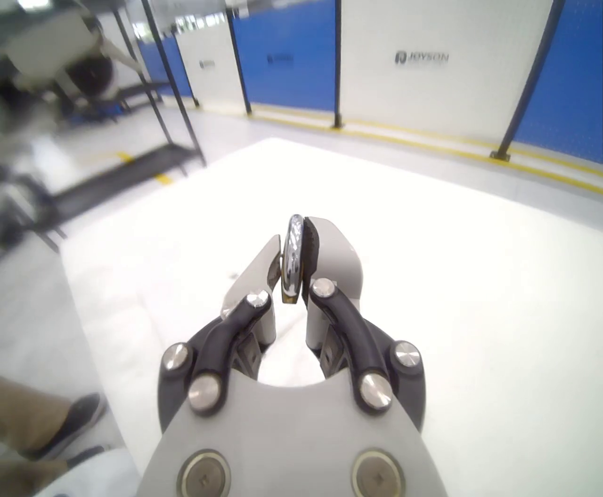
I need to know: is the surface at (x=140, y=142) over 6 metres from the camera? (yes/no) no
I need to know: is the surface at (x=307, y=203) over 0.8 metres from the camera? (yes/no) no
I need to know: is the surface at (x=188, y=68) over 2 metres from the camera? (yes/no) yes
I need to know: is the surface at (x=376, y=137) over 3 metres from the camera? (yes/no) no
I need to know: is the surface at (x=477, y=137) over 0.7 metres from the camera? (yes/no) yes
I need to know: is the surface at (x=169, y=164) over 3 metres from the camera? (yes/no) no
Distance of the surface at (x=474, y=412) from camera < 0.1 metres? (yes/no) no
